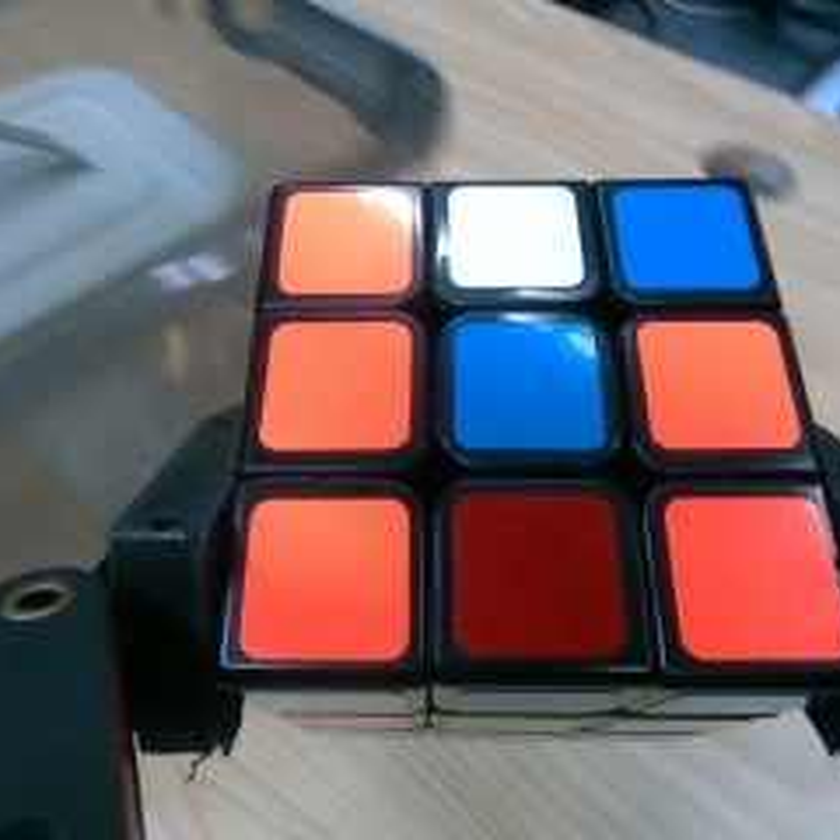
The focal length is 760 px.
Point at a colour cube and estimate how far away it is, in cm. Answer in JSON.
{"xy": [537, 561], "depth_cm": 7.1}
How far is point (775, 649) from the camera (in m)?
0.07
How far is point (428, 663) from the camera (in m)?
0.07
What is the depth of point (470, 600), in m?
0.07
